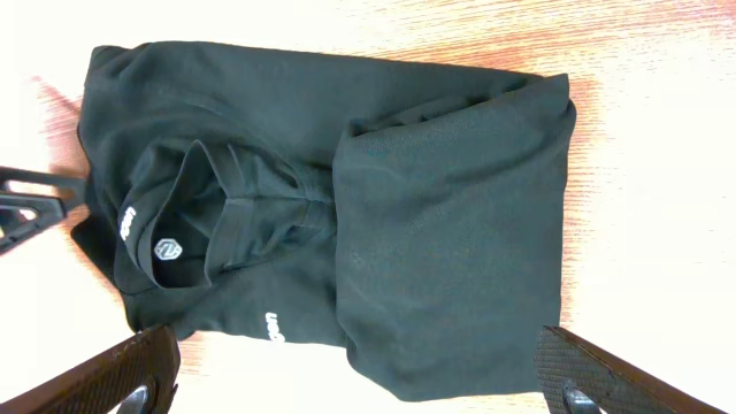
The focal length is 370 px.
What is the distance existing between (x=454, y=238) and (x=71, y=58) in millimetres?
335

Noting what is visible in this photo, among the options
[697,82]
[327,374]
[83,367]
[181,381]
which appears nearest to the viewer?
[83,367]

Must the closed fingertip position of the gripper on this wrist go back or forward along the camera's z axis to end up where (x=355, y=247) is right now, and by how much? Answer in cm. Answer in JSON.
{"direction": "forward", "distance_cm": 12.8}

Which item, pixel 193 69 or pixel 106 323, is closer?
pixel 193 69

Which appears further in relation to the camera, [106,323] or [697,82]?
[106,323]

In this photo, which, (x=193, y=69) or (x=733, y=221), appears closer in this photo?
(x=733, y=221)

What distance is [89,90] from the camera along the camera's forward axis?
0.27 meters

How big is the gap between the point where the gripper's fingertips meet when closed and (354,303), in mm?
144

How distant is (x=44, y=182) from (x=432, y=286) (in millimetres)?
317

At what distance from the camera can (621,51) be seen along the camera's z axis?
0.667 feet

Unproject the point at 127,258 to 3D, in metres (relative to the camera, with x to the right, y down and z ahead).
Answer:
(-0.190, 0.042, 0.297)

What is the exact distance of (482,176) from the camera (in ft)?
0.67

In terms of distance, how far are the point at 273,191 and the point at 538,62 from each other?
18.1cm

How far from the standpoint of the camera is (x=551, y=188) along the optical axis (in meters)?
0.21

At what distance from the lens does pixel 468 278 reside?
21.7 centimetres

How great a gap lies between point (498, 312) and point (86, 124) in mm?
320

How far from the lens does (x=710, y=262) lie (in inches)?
8.30

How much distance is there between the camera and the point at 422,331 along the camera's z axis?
0.23m

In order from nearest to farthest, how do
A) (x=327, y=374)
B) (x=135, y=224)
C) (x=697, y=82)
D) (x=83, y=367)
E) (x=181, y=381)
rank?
(x=83, y=367)
(x=697, y=82)
(x=135, y=224)
(x=327, y=374)
(x=181, y=381)

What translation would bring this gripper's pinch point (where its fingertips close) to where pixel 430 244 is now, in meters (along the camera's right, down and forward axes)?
(0.038, -0.013, 0.120)

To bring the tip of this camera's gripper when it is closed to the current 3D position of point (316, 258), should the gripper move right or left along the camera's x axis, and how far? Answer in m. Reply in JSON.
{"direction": "left", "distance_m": 0.034}

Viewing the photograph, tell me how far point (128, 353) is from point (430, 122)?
0.17 metres

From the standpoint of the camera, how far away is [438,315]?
0.23m

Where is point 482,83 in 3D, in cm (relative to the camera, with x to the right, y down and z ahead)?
(6.9, -7.2, 21.8)

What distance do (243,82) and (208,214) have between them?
95 mm

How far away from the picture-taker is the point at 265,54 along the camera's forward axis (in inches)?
9.89

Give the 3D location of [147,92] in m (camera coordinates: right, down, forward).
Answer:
(-0.157, -0.083, 0.269)
